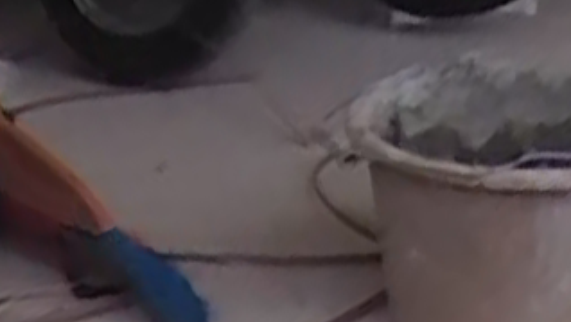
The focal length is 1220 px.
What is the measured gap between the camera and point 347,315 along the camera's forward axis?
109.3 centimetres

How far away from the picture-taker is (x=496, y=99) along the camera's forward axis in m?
1.148

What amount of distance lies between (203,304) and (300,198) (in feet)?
1.390

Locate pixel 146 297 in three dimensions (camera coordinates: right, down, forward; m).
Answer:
(-0.126, 0.124, 1.096)

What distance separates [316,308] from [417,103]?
20.4 centimetres

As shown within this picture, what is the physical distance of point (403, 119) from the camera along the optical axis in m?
1.108

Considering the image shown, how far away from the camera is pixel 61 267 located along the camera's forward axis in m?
1.149

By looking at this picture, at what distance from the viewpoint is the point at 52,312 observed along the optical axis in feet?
3.491

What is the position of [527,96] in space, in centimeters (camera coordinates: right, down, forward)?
(21.9, -5.8, 116.2)

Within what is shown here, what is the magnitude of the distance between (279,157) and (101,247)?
68.2cm

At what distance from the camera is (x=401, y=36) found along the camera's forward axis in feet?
8.643

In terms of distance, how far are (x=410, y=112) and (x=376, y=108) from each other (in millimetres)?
49

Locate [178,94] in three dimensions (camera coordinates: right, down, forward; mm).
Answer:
(-148, -93, 1698)

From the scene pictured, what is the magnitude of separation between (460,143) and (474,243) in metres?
0.214

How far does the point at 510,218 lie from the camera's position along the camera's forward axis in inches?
36.51

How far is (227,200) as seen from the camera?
153.2 cm

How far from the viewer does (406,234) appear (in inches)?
39.71

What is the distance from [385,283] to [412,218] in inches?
7.07
